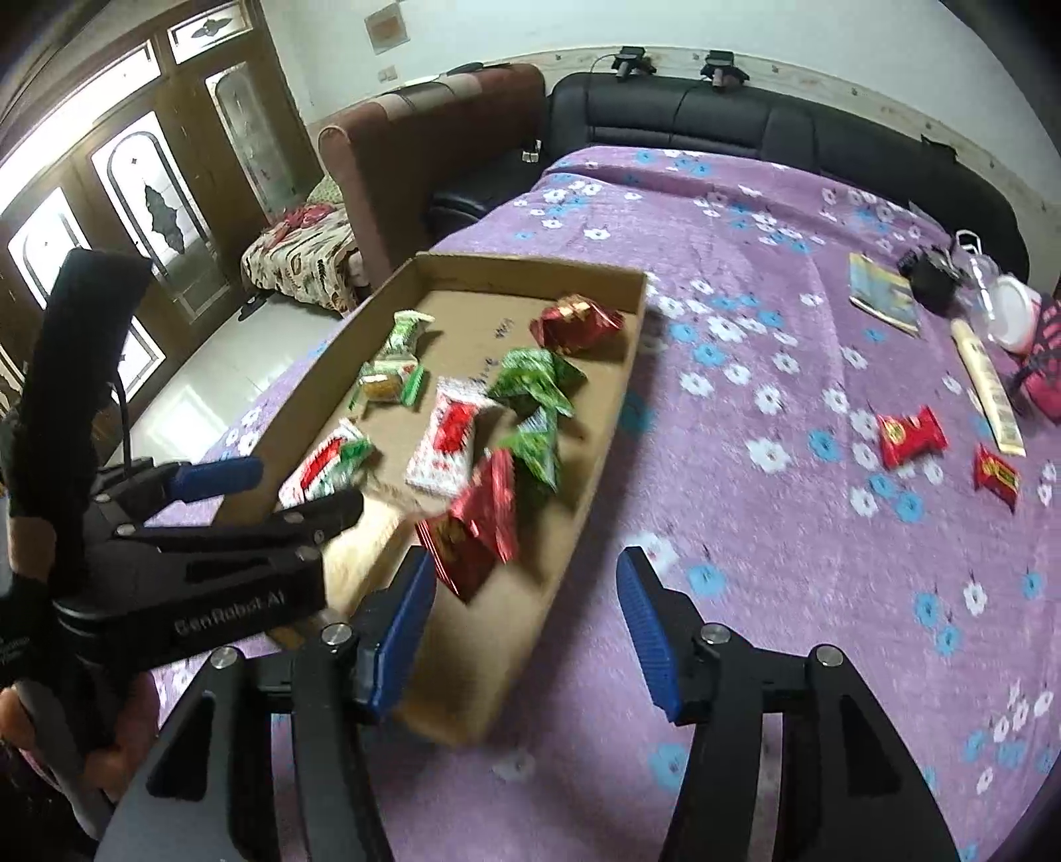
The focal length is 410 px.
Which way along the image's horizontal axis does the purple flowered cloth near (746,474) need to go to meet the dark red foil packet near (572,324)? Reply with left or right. left
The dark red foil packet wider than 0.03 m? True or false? True
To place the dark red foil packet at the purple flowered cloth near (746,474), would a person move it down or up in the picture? down
